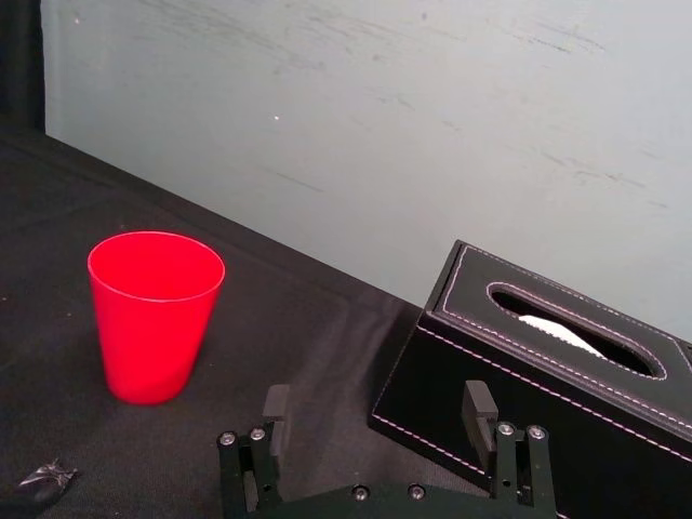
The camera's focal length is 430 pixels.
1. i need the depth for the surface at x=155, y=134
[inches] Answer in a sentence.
The surface at x=155, y=134 sits 30 in from the camera.
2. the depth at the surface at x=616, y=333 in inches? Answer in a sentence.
Seen from the camera, the surface at x=616, y=333 lies at a depth of 11 in.
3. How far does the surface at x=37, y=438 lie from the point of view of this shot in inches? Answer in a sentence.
Looking through the camera, the surface at x=37, y=438 is about 8 in away.
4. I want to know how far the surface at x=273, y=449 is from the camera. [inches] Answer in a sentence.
From the lens, the surface at x=273, y=449 is about 6 in away.
